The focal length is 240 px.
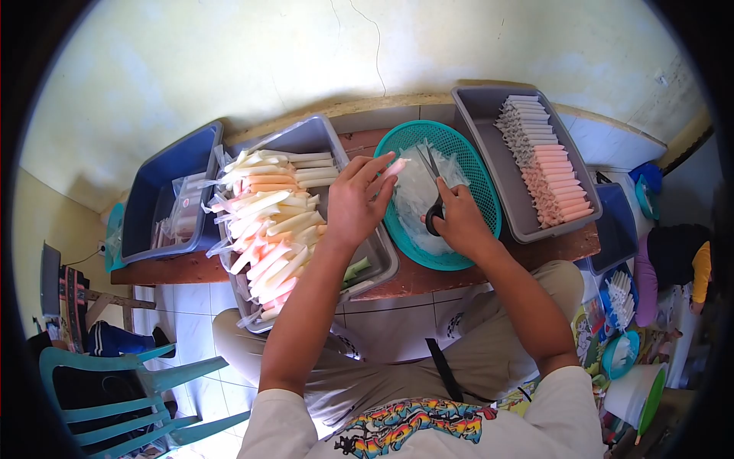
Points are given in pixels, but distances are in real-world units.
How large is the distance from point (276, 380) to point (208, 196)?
1.312 feet

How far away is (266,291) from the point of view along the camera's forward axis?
1.228 feet

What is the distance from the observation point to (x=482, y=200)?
0.45 m

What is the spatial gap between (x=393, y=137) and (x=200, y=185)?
0.44m

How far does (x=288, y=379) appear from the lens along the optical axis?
280mm

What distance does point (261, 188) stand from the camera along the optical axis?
44.2cm

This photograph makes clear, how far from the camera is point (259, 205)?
15.52 inches

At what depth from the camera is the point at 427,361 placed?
47.2cm

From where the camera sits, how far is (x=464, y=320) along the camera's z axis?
58.2 centimetres

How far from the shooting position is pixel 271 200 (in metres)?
0.40

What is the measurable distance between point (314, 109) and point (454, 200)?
0.45m

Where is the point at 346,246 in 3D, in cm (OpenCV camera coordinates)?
(-3.3, 1.1, 32.2)

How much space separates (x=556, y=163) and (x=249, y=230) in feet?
2.22

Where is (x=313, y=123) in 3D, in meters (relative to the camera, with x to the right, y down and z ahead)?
(-0.126, -0.253, 0.462)

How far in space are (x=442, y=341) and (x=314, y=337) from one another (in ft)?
1.63

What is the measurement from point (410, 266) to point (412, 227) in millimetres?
82

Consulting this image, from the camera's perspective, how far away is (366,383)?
0.43 meters

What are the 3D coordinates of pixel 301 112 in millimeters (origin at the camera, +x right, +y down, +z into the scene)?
(-185, -340, 549)
